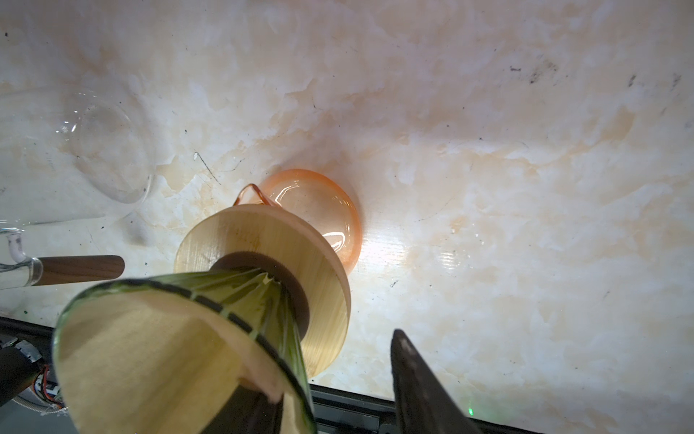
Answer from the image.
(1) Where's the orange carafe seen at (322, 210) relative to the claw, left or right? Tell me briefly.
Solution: From what I can see, left.
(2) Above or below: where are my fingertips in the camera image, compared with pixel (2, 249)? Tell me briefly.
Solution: The fingertips appear below pixel (2, 249) in the camera image.
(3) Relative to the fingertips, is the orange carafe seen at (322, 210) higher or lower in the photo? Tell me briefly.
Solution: The orange carafe seen at (322, 210) is higher in the photo.
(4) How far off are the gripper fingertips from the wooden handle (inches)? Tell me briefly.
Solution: Approximately 9.7 in.
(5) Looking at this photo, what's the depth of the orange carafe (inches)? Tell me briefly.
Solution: Estimated at 8.4 in.
